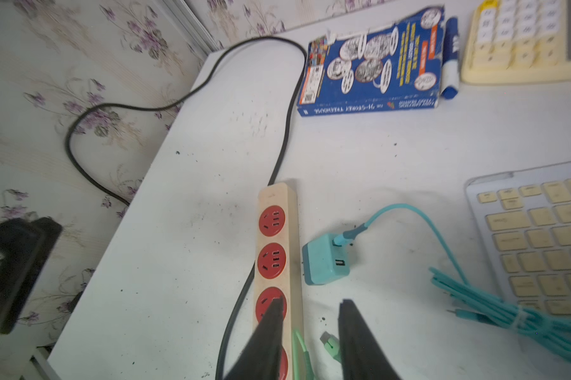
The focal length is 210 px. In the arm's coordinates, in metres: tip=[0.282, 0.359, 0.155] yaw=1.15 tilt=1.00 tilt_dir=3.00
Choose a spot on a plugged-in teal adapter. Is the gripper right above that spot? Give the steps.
Plugged-in teal adapter: at (324, 256)
Going straight down, the gripper lands at: (365, 308)
Offset right in the picture ≈ -0.030 m
Offset up in the picture ≈ 0.045 m
Picture right, in the arm's axes = (cos(yaw), sin(yaw)) = (cos(1.15), sin(1.15)) = (0.408, 0.913)
Picture up, in the arm's axes = (-sin(yaw), cos(yaw)) = (-0.913, 0.408)
Move = offset right × picture right + offset up × picture up = -0.030 × (0.408, 0.913) + 0.045 × (-0.913, 0.408) = (-0.053, -0.009) m
Target = tip + move = (0.282, 0.359) + (-0.053, -0.009) = (0.229, 0.350) m
Distance to move = √((-0.053)² + (-0.009)²) = 0.054 m
Lined up (within 0.02 m)? 0.054 ≥ 0.02, so no
